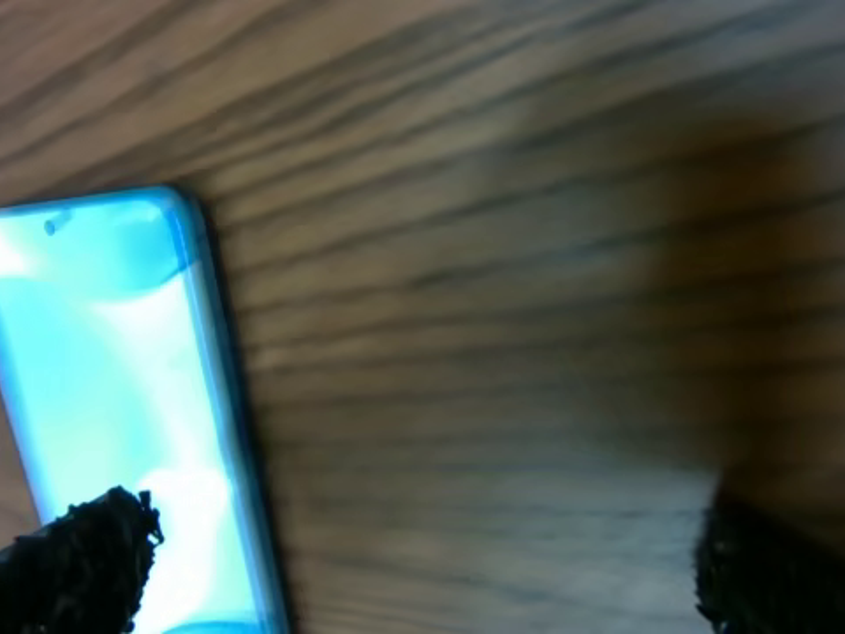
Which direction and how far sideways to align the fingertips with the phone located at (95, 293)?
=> 71 millimeters to the left
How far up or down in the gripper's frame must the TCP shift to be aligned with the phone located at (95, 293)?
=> 26 millimeters up
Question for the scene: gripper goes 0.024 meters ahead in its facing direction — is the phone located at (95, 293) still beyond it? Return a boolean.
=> True
